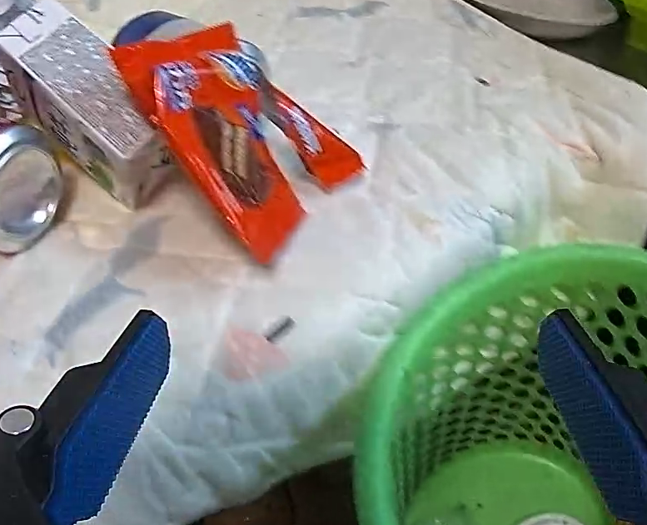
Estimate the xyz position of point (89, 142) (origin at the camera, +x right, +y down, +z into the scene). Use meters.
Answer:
(-0.111, -0.053, 0.219)

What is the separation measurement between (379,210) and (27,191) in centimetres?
17.8

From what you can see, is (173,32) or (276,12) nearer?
(173,32)

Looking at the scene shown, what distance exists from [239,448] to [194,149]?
0.127 m

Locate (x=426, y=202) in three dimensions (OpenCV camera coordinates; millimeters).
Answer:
(53, -30, 260)

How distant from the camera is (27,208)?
224 millimetres

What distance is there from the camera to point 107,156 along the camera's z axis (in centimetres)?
21.8

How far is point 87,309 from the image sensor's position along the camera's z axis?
216mm

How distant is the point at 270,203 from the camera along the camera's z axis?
23.0cm

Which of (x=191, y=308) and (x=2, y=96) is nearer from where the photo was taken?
(x=191, y=308)

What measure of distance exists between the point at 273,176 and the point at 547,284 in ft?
0.582

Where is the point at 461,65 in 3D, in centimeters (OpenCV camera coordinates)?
(10.6, -15.0, 36.2)

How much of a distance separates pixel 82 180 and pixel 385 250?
179 mm

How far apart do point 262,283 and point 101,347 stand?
0.255 ft

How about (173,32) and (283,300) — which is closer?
(283,300)

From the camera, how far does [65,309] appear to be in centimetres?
21.6

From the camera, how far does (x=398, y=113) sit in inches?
12.40

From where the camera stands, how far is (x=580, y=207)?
0.293m

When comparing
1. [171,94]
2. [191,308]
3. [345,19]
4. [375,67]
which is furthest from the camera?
[345,19]

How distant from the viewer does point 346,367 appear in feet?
0.748

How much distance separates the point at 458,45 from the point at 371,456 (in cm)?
32.2

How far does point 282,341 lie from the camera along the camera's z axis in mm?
210

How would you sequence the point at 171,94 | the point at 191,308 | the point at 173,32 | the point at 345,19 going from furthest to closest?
the point at 345,19 > the point at 173,32 > the point at 191,308 > the point at 171,94
